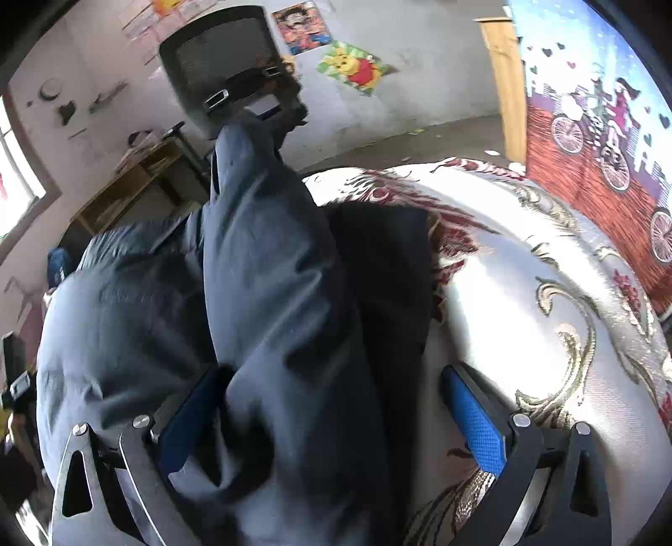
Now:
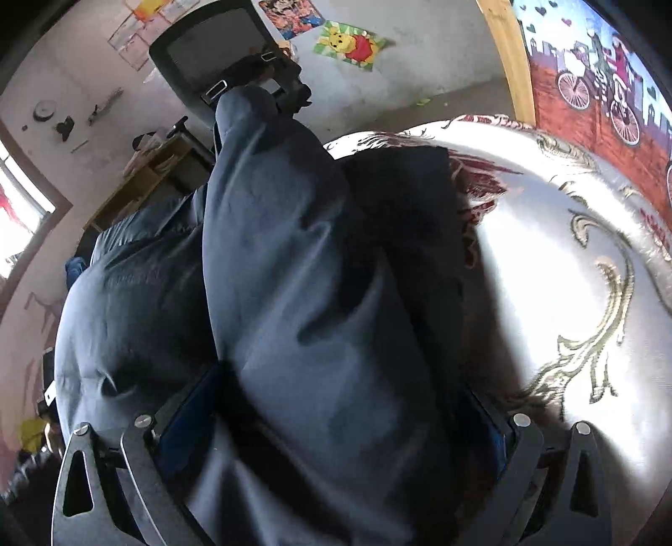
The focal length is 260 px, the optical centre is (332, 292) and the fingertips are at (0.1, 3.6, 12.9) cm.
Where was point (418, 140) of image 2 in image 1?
[403, 183]
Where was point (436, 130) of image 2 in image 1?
[422, 173]
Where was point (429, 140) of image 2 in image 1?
[414, 182]
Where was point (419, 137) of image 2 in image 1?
[405, 178]
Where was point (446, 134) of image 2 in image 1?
[431, 180]
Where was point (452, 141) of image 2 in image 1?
[435, 188]
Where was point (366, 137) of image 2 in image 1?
[354, 177]
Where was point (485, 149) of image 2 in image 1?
[466, 202]
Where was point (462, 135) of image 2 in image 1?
[446, 183]
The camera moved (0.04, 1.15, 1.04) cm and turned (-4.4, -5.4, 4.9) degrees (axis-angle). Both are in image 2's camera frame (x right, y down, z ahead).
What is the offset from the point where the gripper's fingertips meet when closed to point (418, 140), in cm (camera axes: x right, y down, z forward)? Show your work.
In image 1: (403, 183)
Lens distortion: too large to triangulate
Depth ≈ 18.7 cm
Right of the camera ≈ 7.5 cm
Down from the camera ≈ -13.1 cm
Offset = (right, down, depth) − fingertips = (7.5, -13.1, 18.7) − (0.1, 3.6, 12.9) = (7.4, -16.7, 5.8) cm
Between the fingers? no
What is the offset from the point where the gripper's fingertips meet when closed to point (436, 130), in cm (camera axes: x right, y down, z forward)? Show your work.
In image 1: (422, 173)
Lens distortion: too large to triangulate
Depth ≈ 20.5 cm
Right of the camera ≈ 10.3 cm
Down from the camera ≈ -16.1 cm
Offset = (right, down, depth) − fingertips = (10.3, -16.1, 20.5) − (0.1, 3.6, 12.9) = (10.2, -19.7, 7.6) cm
Between the fingers? no
